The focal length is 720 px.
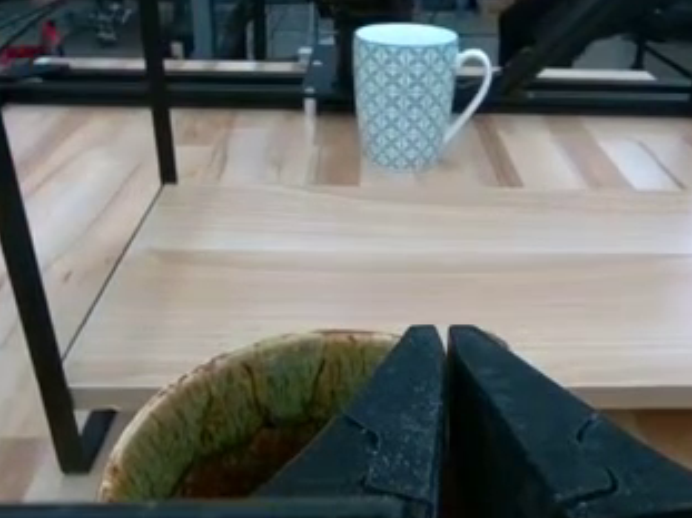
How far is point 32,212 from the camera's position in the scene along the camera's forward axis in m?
0.520

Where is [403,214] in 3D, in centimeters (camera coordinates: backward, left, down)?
(-42.7, -3.5, -2.7)

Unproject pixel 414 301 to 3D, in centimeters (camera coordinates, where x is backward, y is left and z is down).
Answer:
(-34.3, -3.3, 2.0)

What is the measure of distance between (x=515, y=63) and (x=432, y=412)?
0.659 metres

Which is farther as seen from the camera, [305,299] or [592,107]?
[592,107]

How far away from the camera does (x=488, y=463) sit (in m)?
0.081

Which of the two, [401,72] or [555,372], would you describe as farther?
[401,72]

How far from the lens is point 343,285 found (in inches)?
13.98

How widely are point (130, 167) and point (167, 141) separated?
130 mm

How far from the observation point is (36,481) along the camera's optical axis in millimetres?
310

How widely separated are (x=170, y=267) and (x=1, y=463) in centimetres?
11.5

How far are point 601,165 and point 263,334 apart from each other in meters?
0.372

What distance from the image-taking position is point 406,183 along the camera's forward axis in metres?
0.555

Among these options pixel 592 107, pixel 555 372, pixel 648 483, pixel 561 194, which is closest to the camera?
pixel 648 483

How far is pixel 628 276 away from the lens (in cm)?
36.5

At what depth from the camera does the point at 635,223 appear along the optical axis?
0.417 meters

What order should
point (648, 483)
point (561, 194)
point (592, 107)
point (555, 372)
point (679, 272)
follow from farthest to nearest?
point (592, 107)
point (561, 194)
point (679, 272)
point (555, 372)
point (648, 483)

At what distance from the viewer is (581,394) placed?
0.951 feet

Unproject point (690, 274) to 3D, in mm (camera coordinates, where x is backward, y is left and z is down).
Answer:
(-366, -179, 8)

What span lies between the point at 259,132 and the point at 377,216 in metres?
0.255

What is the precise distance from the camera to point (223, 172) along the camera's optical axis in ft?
1.861

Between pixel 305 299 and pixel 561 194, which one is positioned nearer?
pixel 305 299

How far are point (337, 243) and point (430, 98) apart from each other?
0.643 ft
